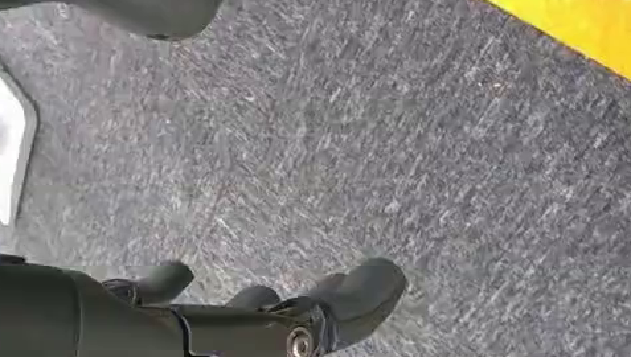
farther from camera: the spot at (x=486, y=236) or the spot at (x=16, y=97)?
Of the two, the spot at (x=486, y=236) and the spot at (x=16, y=97), the farther is the spot at (x=16, y=97).

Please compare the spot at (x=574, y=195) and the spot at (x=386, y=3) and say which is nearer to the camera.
Between the spot at (x=574, y=195) and the spot at (x=386, y=3), the one that comes first in depth is the spot at (x=574, y=195).

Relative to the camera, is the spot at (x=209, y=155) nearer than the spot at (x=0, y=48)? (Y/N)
Y

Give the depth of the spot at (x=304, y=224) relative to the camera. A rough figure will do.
The spot at (x=304, y=224) is at a depth of 75 centimetres.

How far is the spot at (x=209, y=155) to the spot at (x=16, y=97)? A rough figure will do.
A straight line from the spot at (x=209, y=155) to the spot at (x=16, y=97) would be 55 centimetres long.

